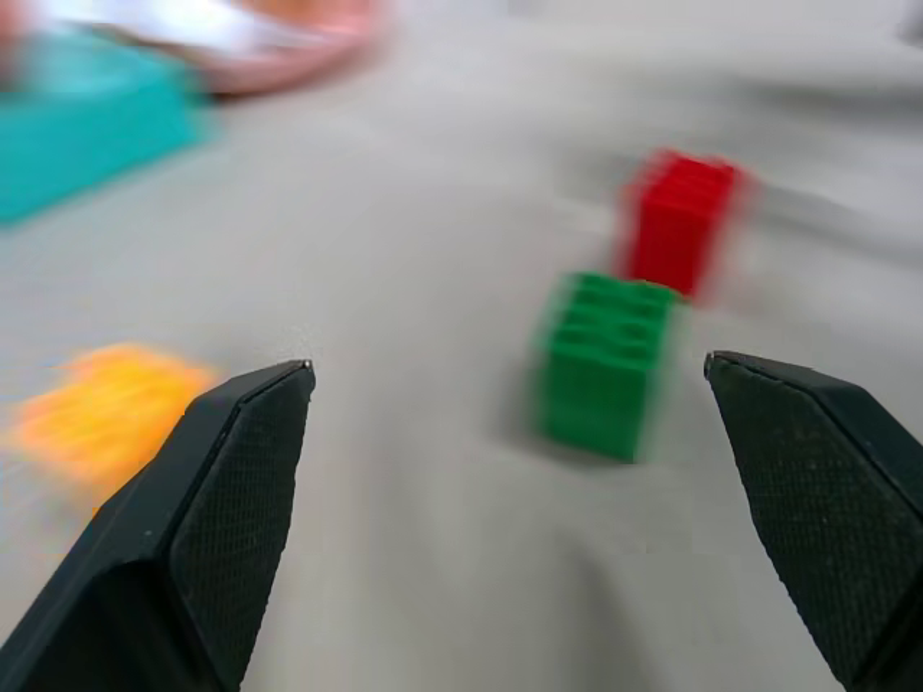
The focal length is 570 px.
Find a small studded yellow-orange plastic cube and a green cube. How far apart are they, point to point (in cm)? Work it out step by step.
Small studded yellow-orange plastic cube: at (94, 431), depth ~ 13.2 cm
Green cube: at (600, 346), depth ~ 14.0 cm
Gap in the image plane ~ 12.2 cm
Depth gap = 14.0 - 13.2 = 0.8 cm
Total distance = sqrt(gap in the image plane**2 + depth gap**2) = sqrt(12.2**2 + 0.8**2) = 12.2 cm
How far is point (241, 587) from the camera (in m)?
0.07
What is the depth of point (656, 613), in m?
0.12
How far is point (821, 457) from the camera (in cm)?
7.1
